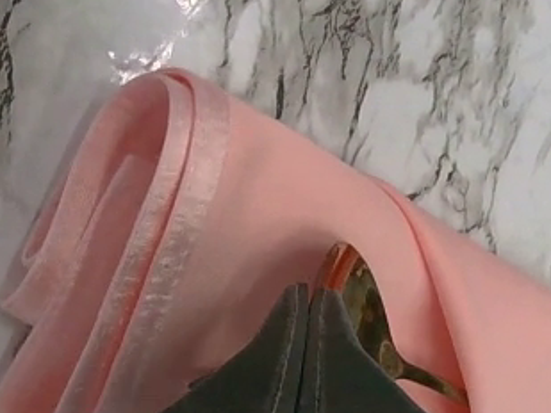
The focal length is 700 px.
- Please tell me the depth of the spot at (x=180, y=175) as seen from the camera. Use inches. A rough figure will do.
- 5in
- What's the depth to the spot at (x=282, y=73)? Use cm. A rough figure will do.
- 19cm
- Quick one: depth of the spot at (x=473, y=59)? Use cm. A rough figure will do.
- 23cm
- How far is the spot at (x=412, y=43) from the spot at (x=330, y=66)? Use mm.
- 34mm
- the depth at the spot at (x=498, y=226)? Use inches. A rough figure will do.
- 10in
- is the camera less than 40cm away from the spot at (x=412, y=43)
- yep
